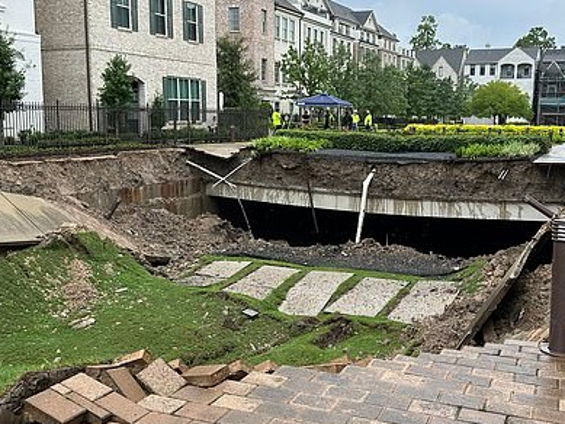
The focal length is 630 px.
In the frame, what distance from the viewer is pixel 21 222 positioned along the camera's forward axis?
480 inches

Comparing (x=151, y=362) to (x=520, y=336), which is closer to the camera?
(x=151, y=362)

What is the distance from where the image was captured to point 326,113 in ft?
142

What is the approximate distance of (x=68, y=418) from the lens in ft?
11.5

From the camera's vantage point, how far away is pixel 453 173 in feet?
63.5

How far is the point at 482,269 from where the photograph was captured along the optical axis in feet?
41.0

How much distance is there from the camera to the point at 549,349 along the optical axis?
4873 millimetres

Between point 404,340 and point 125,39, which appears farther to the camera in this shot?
point 125,39

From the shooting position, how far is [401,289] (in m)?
11.9

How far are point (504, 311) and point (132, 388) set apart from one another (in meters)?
6.77

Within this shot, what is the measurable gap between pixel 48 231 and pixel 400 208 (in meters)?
10.8

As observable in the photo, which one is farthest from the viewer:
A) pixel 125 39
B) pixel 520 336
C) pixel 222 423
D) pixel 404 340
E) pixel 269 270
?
pixel 125 39

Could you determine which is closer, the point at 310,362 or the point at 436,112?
the point at 310,362

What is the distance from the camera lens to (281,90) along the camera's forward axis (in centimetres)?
4688

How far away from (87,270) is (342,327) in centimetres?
469

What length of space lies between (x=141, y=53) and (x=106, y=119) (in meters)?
6.30

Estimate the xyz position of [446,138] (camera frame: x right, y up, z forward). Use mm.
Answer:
(5714, 2554, 21642)

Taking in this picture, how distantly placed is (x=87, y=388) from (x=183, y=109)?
25.2 m

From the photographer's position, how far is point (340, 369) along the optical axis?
5.27 m

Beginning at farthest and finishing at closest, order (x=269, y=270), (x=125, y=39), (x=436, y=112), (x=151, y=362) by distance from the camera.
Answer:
(x=436, y=112)
(x=125, y=39)
(x=269, y=270)
(x=151, y=362)

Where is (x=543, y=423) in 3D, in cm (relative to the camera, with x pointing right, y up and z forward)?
(153, -124, 362)

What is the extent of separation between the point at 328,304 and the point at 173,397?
7.35 meters

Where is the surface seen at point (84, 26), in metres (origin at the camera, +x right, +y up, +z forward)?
(-7.56, 7.12, 24.77)
